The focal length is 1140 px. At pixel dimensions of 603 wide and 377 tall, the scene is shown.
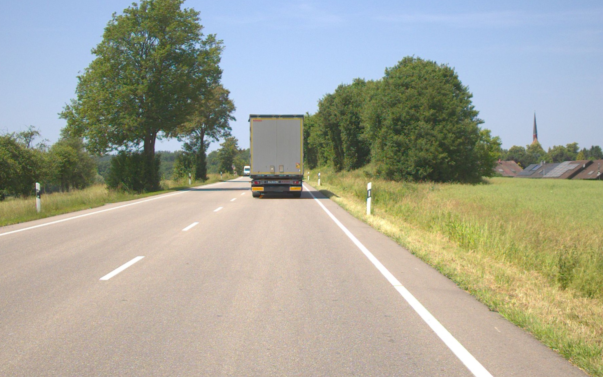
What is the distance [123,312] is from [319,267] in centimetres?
609

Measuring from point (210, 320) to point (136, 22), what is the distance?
64.8 meters

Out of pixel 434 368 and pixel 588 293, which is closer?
pixel 434 368

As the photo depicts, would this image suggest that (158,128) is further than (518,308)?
Yes

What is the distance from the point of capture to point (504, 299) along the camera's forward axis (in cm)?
1303

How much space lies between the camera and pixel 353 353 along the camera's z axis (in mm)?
9530

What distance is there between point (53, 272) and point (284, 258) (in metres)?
4.27

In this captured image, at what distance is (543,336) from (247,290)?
4.74 meters

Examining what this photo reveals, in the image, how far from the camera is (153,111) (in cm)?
7384

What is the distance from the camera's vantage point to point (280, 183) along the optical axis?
5444 centimetres

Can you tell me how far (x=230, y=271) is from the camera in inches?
658

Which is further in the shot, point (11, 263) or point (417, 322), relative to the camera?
point (11, 263)

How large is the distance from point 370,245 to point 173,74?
173ft

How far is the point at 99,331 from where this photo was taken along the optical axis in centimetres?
1059

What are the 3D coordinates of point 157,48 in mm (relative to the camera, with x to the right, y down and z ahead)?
(-9455, -9148, 75114)

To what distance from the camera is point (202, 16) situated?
259 ft

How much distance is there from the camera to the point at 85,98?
74388 mm

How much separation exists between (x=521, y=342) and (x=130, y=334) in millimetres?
3511

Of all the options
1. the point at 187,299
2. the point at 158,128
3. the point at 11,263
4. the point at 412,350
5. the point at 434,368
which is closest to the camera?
the point at 434,368

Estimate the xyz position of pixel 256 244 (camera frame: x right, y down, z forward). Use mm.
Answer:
(-883, 1088, 22374)

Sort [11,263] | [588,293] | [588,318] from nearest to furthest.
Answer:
[588,318]
[588,293]
[11,263]

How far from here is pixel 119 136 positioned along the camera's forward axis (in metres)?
74.4

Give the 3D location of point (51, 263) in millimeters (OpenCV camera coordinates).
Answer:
(-3902, 1164, 17822)
